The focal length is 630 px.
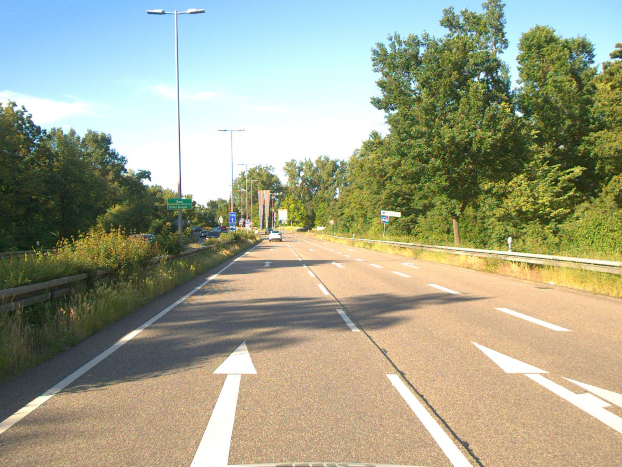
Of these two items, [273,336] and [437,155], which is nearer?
[273,336]

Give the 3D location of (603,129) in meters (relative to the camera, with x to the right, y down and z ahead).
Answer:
(20.40, -6.92, 44.32)

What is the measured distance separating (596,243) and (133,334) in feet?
58.7

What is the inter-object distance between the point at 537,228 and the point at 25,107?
37.6 metres

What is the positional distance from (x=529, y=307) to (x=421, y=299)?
2.49m

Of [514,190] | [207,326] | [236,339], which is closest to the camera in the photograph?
[236,339]

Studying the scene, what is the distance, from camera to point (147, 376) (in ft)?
21.6

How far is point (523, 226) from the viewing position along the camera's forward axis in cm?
3216

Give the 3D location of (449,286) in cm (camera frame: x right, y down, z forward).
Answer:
(396, 144, 1803)

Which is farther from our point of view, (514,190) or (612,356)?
(514,190)

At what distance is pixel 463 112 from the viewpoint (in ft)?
101

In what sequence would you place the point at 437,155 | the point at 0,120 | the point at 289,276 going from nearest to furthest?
the point at 289,276 → the point at 437,155 → the point at 0,120

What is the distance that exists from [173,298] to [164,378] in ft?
25.7

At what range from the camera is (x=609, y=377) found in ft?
22.3

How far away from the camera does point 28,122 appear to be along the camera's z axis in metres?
46.5

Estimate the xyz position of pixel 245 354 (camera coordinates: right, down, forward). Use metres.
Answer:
(-0.82, 1.44, 7.84)

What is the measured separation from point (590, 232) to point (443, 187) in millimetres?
12010

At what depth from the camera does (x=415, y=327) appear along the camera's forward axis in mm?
10350

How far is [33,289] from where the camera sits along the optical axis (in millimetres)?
9061

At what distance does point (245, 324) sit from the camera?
34.1 ft

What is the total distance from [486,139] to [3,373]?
27.1 meters

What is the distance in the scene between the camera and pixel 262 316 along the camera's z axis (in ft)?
37.3

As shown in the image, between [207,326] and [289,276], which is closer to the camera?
[207,326]
